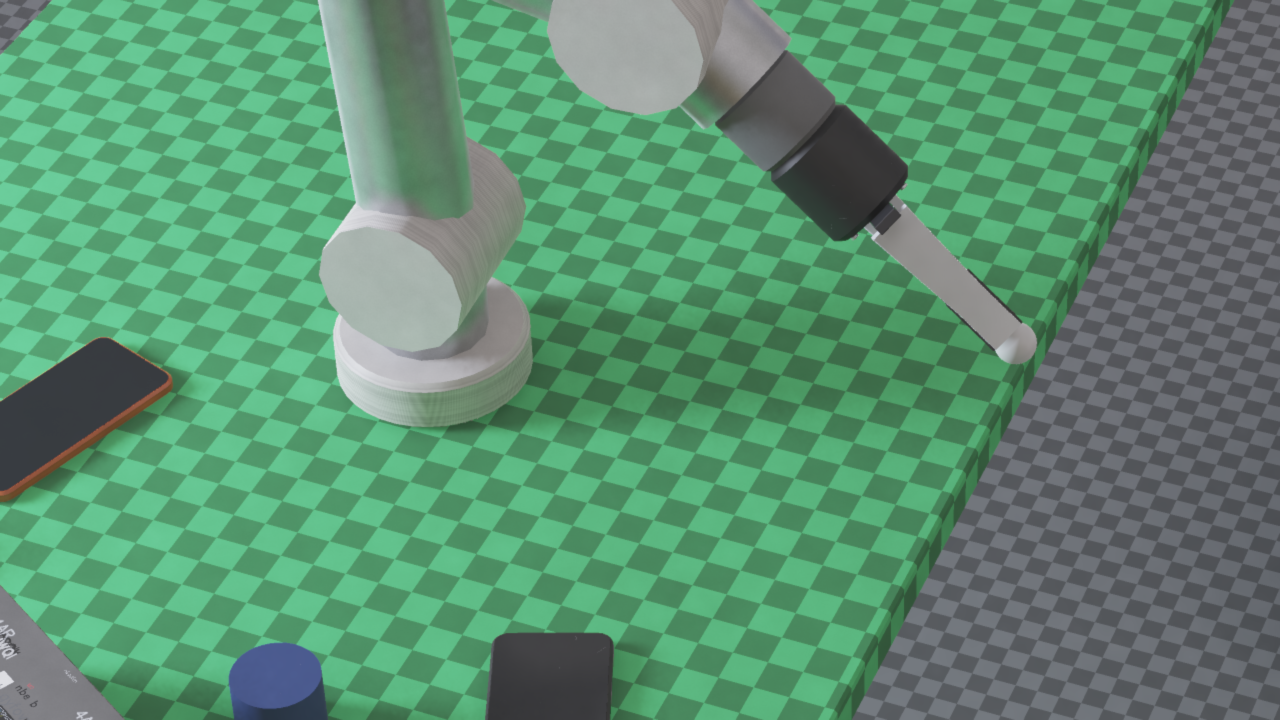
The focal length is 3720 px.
> I want to know how far the cylinder @ x=277, y=684 is from the camera.
A: 1.05 meters B: 0.55 meters C: 0.29 meters D: 2.01 meters
D
> If you stretched a string from the spot at pixel x=969, y=121 straight to the cylinder @ x=277, y=684, how long would it be?
A: 0.69 meters B: 0.26 meters C: 0.42 meters
A
> The spot at pixel x=499, y=230 is less than 3 meters from camera, true?
A: Yes B: No
A
> From the viewpoint of this shot, is the spot at pixel x=694, y=623 under 4.7 meters away?
A: No B: Yes
B
> Going by depth from the camera, is the spot at pixel x=1022, y=344 the nearer one relative to the spot at pixel x=969, y=121?
A: Yes B: No
A
> Where along the depth axis is the spot at pixel x=1037, y=392, counting from the camera?
A: 0.37 meters B: 0.78 meters C: 3.56 meters D: 1.67 meters
C
> How far back from the lens is the spot at pixel x=477, y=102?
A: 2.48 meters B: 7.59 meters C: 4.34 meters
A
